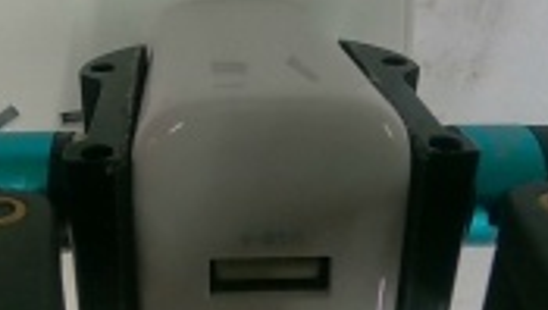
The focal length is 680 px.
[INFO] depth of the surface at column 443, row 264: 8.9 cm.
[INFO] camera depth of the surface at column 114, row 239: 8.1 cm.
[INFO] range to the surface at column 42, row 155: 8.7 cm.
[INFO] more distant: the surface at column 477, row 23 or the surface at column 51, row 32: The surface at column 477, row 23.
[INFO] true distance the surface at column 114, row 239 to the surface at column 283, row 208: 2.1 cm.
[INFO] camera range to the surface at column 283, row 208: 8.2 cm.
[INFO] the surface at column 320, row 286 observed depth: 8.7 cm.
